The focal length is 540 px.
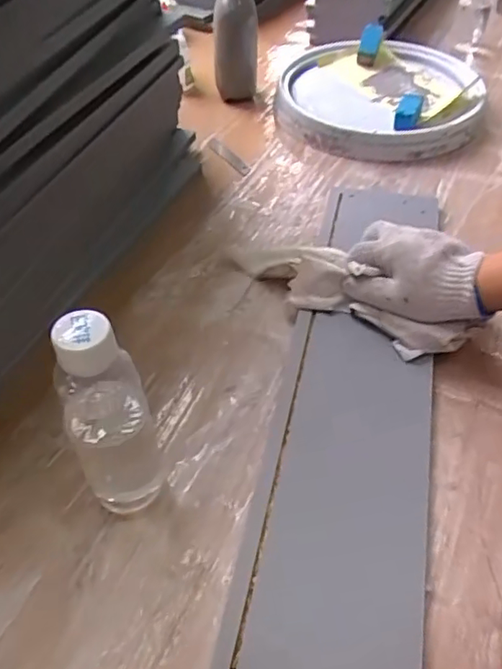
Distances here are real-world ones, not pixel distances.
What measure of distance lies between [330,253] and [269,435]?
22.4 cm

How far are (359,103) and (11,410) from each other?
0.666 m

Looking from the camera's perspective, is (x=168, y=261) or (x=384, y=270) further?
(x=168, y=261)

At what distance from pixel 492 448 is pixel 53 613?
1.193 feet

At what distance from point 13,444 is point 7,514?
0.072 metres

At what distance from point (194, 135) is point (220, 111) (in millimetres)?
120

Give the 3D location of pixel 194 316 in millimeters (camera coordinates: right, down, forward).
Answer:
(-58, -18, 560)

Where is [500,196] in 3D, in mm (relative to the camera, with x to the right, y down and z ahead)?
(319, -176, 708)

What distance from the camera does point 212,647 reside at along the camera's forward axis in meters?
0.343

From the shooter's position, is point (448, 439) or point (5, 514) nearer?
point (5, 514)

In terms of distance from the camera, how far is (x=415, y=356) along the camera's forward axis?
0.502 m

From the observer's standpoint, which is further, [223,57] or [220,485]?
[223,57]

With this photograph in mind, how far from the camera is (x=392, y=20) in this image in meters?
1.067

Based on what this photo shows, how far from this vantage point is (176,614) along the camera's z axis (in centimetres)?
36.1

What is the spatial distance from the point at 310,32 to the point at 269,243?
2.301 feet

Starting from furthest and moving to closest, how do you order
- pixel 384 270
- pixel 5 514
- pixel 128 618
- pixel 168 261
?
pixel 168 261, pixel 384 270, pixel 5 514, pixel 128 618

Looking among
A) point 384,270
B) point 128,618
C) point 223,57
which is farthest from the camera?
point 223,57

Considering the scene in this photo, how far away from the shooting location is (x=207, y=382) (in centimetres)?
49.9

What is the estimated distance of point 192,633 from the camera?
1.153 ft

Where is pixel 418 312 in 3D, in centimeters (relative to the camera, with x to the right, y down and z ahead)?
(15.1, -1.9, 49.1)

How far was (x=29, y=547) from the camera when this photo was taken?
0.395 meters

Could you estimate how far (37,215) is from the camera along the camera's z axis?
500 mm

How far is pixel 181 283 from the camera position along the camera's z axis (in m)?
0.597
